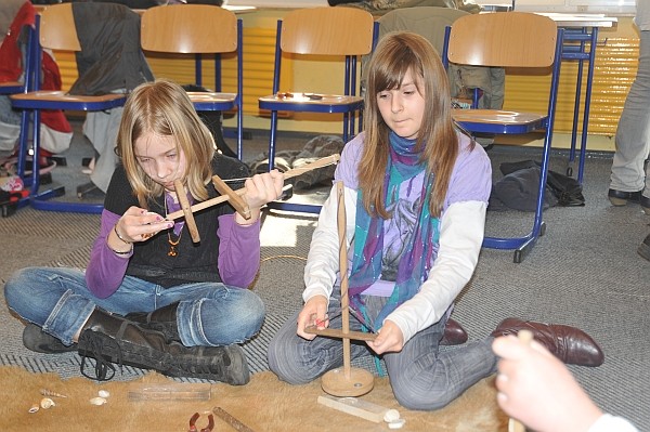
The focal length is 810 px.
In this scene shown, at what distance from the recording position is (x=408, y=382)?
1.33 metres

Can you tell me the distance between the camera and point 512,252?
7.35 ft

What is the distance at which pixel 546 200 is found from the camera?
279 centimetres

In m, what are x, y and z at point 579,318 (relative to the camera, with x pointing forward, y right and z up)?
(1.74, 0.55, -0.22)

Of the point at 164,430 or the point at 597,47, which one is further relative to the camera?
the point at 597,47

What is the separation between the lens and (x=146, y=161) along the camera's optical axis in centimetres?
140

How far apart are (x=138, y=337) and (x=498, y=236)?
1.29 meters

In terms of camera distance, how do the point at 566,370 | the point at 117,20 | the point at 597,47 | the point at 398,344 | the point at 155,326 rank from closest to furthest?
the point at 566,370, the point at 398,344, the point at 155,326, the point at 117,20, the point at 597,47

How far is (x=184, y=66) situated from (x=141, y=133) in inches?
107

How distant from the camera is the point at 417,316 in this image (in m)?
1.27

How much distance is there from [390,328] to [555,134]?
2.72 metres

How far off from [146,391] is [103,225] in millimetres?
326

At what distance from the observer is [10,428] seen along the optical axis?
4.19ft

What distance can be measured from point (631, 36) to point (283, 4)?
1.59 meters

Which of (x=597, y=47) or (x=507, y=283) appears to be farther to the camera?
(x=597, y=47)

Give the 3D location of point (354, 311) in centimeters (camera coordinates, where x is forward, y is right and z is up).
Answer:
(145, 5, -17)

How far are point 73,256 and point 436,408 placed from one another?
1.24 meters

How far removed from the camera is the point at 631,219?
258 cm

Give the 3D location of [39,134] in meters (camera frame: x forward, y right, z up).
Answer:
(2.80, -0.99, 0.28)

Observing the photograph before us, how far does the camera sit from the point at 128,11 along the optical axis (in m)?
2.82

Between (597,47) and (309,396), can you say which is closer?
(309,396)

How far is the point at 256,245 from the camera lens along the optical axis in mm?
1447

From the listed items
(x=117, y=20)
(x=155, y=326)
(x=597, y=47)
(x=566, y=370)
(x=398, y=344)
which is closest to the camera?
(x=566, y=370)
